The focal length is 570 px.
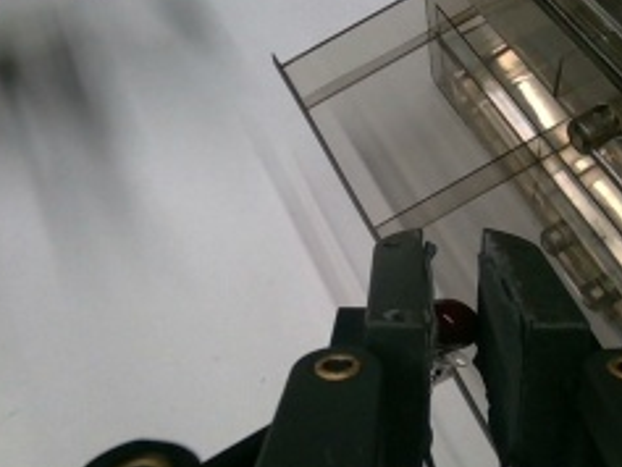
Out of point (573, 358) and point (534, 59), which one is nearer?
point (573, 358)

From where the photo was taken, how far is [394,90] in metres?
0.28

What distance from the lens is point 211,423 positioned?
23.0 centimetres

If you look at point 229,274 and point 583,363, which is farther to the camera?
point 229,274

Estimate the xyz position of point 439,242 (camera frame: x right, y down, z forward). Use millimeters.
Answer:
(54, 4, 234)

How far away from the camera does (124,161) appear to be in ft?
0.99

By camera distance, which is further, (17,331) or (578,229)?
(17,331)

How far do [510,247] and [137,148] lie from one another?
248 millimetres

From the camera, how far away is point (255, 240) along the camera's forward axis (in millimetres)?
260

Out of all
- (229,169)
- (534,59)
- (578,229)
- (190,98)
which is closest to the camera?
(534,59)

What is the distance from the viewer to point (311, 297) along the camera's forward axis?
0.24 meters

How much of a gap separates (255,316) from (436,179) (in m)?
0.10

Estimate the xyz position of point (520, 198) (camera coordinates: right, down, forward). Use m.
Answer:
(0.089, -0.015, 0.232)

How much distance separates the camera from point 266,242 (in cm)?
25.8

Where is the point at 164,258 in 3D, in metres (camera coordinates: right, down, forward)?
(-0.065, 0.011, 0.270)

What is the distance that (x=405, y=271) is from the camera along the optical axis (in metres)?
0.09

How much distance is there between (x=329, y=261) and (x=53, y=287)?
129mm

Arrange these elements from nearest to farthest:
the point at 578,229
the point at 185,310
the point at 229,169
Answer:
the point at 578,229, the point at 185,310, the point at 229,169

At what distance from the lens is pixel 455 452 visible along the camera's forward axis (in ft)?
0.65

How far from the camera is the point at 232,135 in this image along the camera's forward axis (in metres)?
0.29

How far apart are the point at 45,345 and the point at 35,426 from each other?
0.113 ft

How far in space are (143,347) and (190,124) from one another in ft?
0.38
